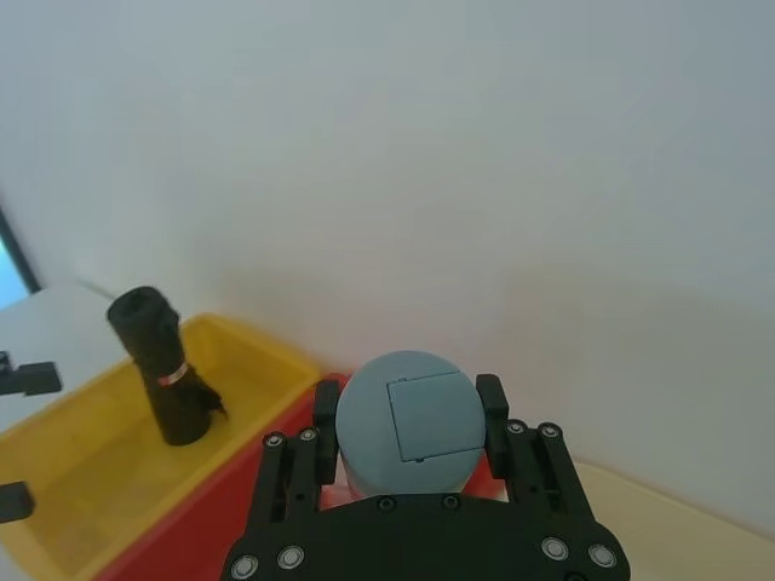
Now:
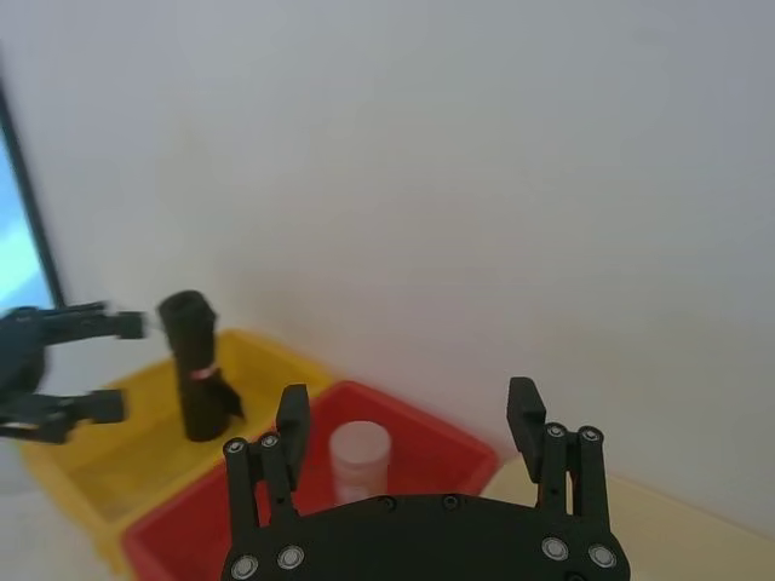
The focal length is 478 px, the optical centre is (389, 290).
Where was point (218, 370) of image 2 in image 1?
[189, 370]
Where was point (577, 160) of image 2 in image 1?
[603, 123]
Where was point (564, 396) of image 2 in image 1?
[581, 398]
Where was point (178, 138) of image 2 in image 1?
[114, 98]
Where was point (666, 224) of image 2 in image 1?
[719, 205]
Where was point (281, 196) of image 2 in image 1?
[240, 167]
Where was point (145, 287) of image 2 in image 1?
[109, 265]
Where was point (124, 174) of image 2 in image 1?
[62, 141]
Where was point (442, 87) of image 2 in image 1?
[424, 27]
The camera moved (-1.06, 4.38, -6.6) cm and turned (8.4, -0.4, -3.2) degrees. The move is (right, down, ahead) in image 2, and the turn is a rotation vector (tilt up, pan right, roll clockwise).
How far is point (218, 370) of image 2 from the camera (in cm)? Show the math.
Match in image 1: (189, 370)
Lens distortion: small
Corrected for the turn = (189, 370) rotated by (-8.4, 0.4, 3.2) degrees = (180, 432)
Disparity in y = 432 - 370 = 62 px
Pixels from centre = 432 - 290 = 142 px
Depth = (focal length * move down - pixels from centre * move ahead) / disparity = (478 * 4.38 - 142 * (-6.6)) / 62 = (2093.64 - (-937.2)) / 62 = 3030.84 / 62 = 48.9 cm
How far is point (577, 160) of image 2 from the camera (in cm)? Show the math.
Match in image 1: (603, 123)
Lens distortion: small
Corrected for the turn = (603, 123) rotated by (-8.4, 0.4, 3.2) degrees = (606, 210)
Disparity in y = 210 - 160 = 50 px
Pixels from centre = 210 - 290 = -80 px
Depth = (focal length * move down - pixels from centre * move ahead) / disparity = (478 * 4.38 - (-80) * (-6.6)) / 50 = (2093.64 - 528) / 50 = 1565.64 / 50 = 31.3 cm
